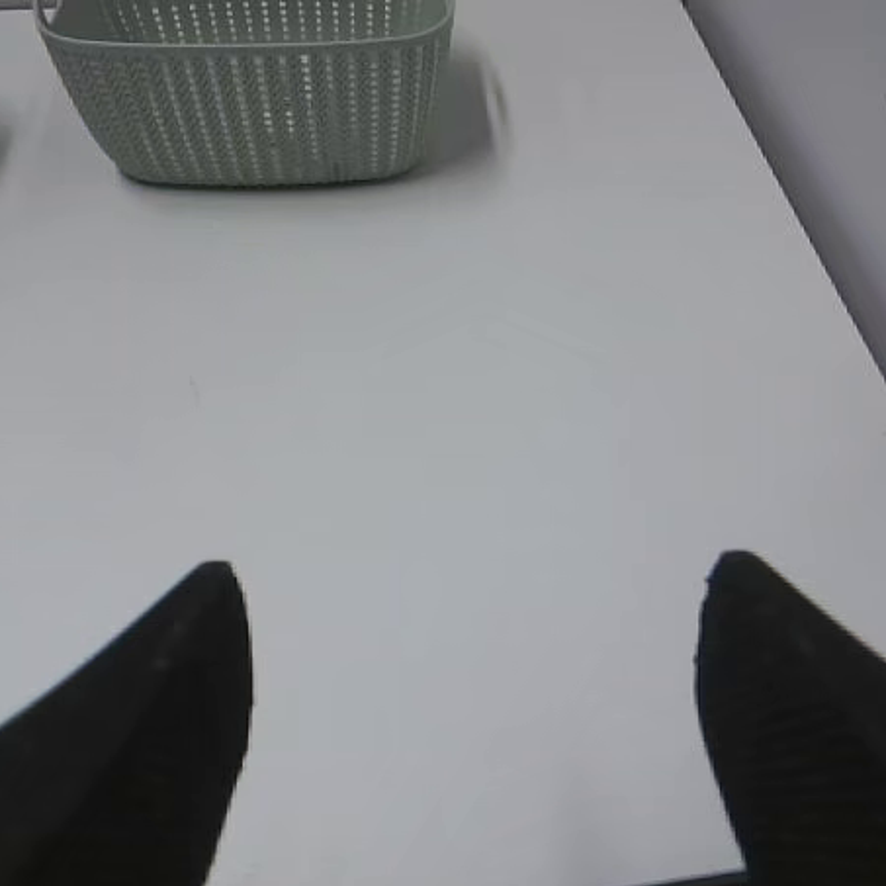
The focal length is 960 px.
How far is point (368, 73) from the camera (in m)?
0.454
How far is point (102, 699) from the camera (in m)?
0.085
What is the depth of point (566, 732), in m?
0.335
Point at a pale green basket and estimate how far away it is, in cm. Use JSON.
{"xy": [198, 92], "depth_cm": 45.3}
